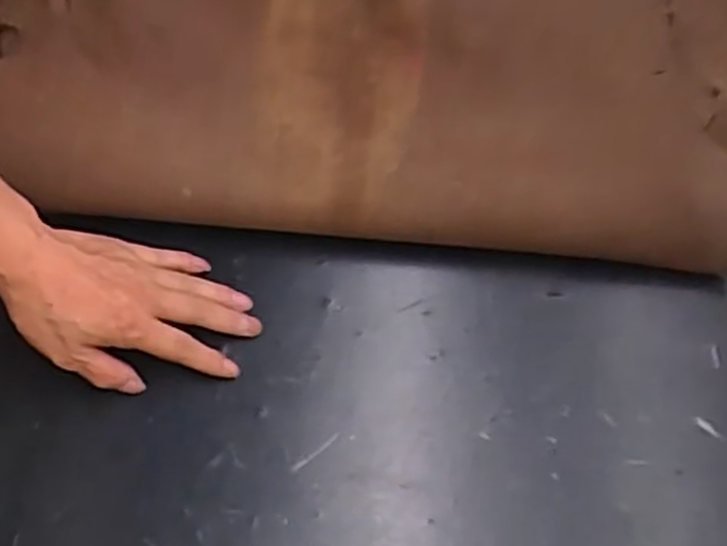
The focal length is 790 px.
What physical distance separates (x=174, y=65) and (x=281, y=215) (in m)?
0.133

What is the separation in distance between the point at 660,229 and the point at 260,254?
28.7cm

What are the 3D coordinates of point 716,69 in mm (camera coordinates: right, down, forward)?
(277, -162, 674)

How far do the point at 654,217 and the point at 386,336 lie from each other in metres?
0.206

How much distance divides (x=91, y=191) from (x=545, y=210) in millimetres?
329

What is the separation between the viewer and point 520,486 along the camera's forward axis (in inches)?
21.64

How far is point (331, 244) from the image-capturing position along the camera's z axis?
0.598m

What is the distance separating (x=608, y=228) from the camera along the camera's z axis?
0.600 meters

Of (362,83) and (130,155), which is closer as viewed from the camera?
(130,155)

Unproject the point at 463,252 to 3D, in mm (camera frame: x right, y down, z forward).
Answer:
(73, -15, 610)

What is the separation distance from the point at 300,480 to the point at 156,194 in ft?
0.740

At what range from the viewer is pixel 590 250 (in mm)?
614

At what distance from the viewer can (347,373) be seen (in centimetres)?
56.6

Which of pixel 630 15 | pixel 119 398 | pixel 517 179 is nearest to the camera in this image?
pixel 119 398

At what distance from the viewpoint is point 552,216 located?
595 mm

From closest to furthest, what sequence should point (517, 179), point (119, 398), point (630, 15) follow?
point (119, 398)
point (517, 179)
point (630, 15)

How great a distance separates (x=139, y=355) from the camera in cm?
52.7

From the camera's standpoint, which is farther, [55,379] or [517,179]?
[517,179]

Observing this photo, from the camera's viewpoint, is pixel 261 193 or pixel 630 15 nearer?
pixel 261 193

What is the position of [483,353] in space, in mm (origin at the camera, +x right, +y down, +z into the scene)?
(84, 58, 583)

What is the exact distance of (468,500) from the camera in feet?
1.779

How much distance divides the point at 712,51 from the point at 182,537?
0.554 meters

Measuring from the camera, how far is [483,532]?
0.535m
